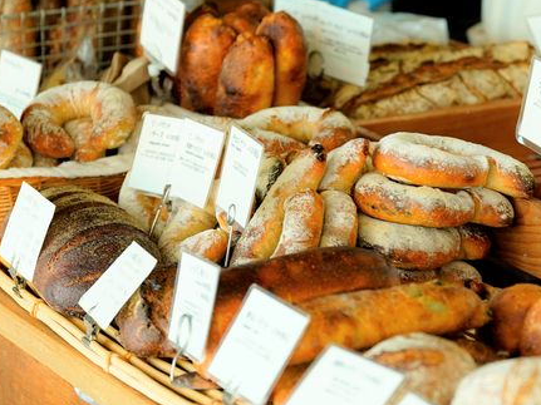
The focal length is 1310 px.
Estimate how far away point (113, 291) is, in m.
1.725
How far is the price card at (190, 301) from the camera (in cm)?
156.9
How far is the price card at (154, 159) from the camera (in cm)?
200.6
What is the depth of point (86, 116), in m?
2.222
